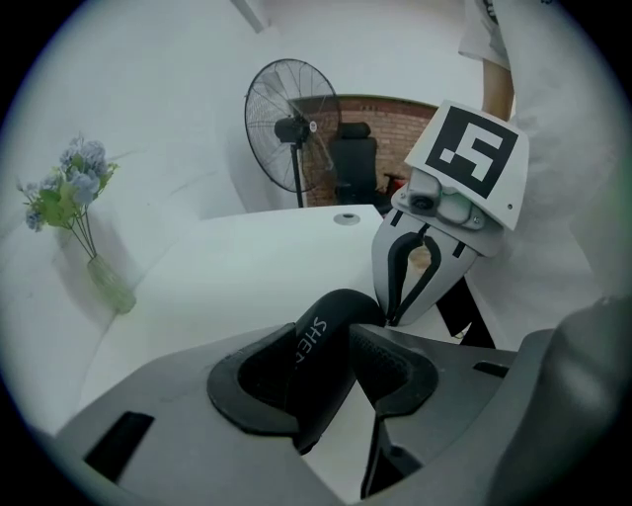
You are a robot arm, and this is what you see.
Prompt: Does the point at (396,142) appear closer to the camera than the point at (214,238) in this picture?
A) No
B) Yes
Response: A

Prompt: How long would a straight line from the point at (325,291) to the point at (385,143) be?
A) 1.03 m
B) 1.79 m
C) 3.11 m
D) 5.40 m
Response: B

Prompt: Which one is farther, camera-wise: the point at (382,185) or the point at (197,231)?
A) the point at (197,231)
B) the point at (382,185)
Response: B

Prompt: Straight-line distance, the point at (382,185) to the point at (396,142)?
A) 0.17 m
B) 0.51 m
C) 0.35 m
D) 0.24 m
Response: B

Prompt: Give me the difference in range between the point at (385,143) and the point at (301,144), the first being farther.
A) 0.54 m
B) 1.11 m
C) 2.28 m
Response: A

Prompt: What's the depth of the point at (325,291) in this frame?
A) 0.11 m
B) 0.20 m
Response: B

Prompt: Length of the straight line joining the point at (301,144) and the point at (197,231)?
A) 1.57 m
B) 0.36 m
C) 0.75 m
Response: C

